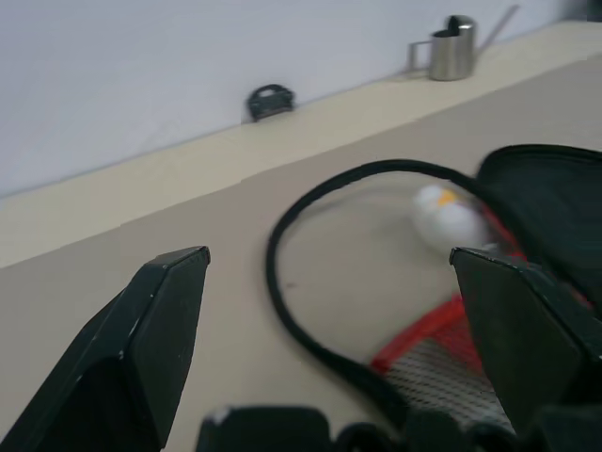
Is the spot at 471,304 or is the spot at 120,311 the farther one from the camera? The spot at 471,304
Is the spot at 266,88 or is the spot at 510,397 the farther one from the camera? The spot at 266,88
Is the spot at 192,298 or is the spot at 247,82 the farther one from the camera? The spot at 247,82
